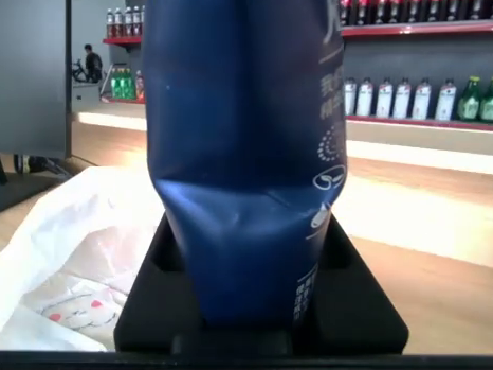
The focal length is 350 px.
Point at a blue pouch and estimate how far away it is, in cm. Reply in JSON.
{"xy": [243, 45], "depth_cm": 4.6}
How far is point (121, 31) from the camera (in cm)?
209.8
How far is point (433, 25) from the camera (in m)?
1.51
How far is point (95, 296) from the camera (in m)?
0.43
